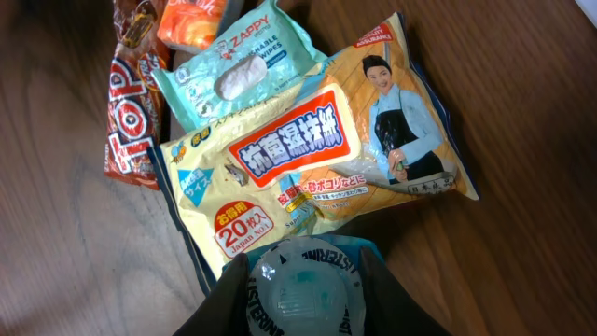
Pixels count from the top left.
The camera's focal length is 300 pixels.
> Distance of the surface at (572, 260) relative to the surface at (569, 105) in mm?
114 mm
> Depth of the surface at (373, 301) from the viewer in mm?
68 mm
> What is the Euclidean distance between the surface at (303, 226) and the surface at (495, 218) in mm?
146 mm
